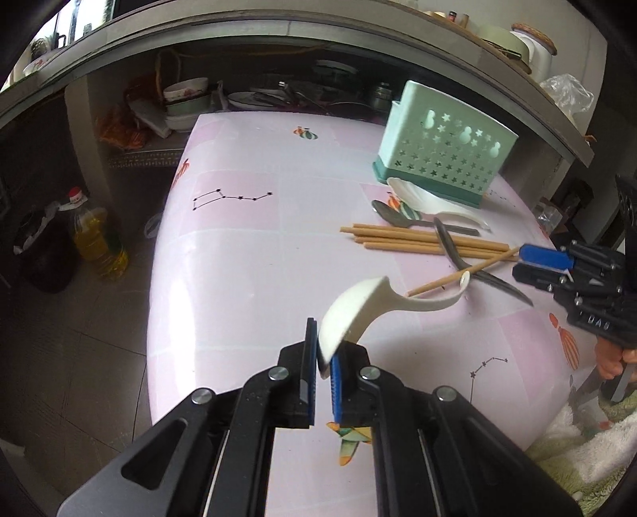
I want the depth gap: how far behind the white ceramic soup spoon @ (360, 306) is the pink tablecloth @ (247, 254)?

3 in.

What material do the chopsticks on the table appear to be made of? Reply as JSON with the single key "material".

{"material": "wood"}

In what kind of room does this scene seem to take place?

A kitchen

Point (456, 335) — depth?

7 in.

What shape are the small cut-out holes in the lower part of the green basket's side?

Star-shaped

